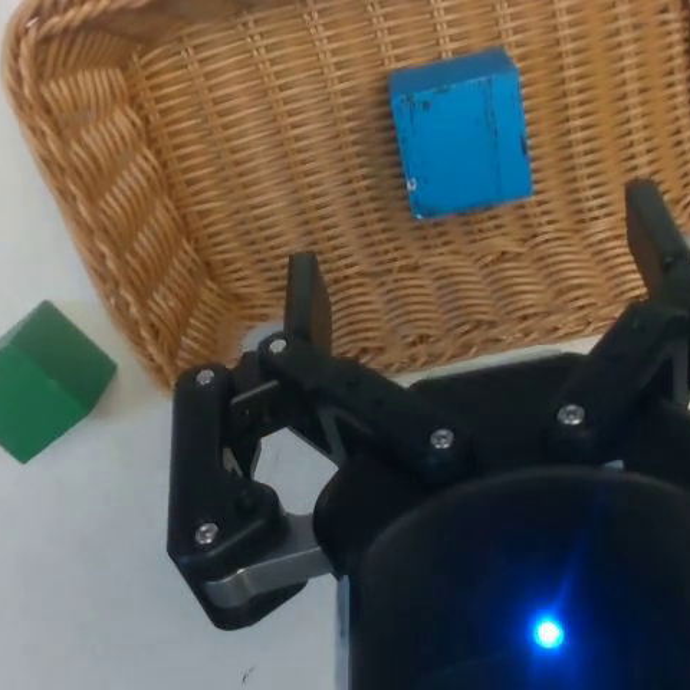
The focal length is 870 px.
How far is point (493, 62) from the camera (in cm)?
35.1
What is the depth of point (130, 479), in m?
0.499
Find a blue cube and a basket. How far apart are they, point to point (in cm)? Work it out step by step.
Blue cube: at (459, 132), depth ≈ 34.2 cm
Basket: at (105, 173), depth ≈ 37.4 cm
Offset in the image plane ≈ 14.7 cm
Depth offset = 37.4 − 34.2 = 3.2 cm
Distance = √(offset in the image plane² + depth offset²) = √(14.7² + 3.2²) = 15.0 cm
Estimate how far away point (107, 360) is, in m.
0.462
